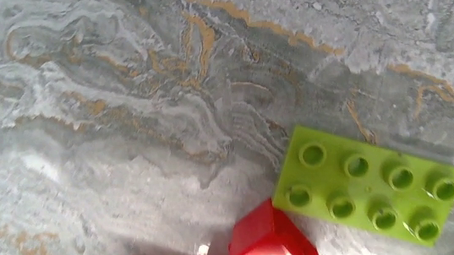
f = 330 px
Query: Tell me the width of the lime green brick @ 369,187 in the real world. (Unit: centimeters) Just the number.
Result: 3.1
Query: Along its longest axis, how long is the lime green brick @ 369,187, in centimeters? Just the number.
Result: 6.4
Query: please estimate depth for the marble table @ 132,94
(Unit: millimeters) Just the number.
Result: 126
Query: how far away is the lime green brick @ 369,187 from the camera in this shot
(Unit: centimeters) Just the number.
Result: 11.9
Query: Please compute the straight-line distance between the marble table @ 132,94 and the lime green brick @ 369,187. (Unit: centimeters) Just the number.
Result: 9.5
